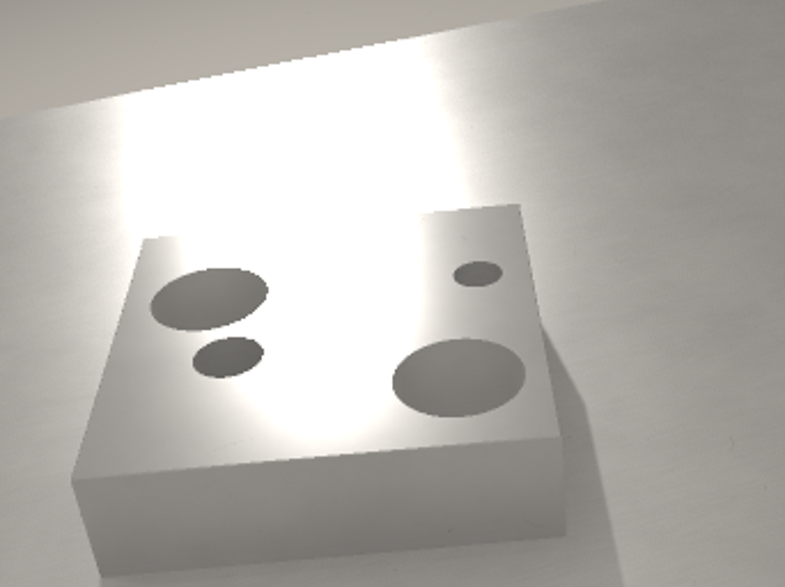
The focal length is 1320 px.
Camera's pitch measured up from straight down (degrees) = 58
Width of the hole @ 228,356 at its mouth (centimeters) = 2.9
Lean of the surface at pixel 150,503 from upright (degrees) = 0
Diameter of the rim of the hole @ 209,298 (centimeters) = 5.2
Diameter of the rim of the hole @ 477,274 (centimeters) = 2.1
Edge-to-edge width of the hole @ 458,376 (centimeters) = 5.2
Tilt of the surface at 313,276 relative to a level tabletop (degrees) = 0
